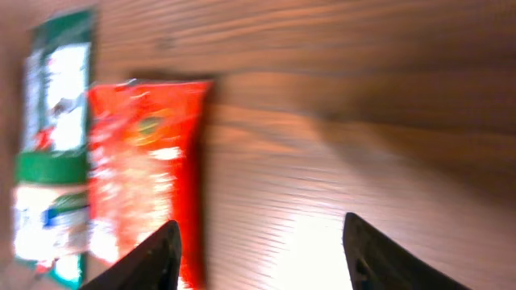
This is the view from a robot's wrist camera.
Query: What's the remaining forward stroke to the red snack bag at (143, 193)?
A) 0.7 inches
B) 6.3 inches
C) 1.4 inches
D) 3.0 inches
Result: D
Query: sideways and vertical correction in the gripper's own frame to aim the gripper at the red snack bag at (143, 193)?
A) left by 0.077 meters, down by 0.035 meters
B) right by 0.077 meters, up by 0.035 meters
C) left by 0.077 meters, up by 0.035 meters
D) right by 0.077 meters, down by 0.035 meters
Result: A
